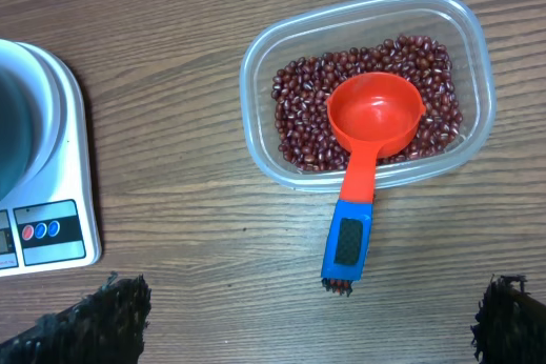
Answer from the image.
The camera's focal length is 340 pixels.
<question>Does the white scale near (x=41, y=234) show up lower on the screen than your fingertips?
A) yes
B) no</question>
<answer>B</answer>
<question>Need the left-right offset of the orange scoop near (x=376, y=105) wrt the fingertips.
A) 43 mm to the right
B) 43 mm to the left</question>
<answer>A</answer>
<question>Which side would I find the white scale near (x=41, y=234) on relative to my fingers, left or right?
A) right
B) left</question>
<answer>B</answer>
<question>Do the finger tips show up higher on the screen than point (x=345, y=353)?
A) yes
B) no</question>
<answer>A</answer>
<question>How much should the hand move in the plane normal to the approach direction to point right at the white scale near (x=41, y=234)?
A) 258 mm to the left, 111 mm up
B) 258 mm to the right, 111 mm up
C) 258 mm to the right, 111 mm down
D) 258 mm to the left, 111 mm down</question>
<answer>D</answer>
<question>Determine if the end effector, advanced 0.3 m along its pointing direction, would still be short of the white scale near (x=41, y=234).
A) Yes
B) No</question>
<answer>B</answer>
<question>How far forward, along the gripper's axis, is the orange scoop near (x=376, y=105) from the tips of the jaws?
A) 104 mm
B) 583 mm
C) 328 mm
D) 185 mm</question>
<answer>D</answer>
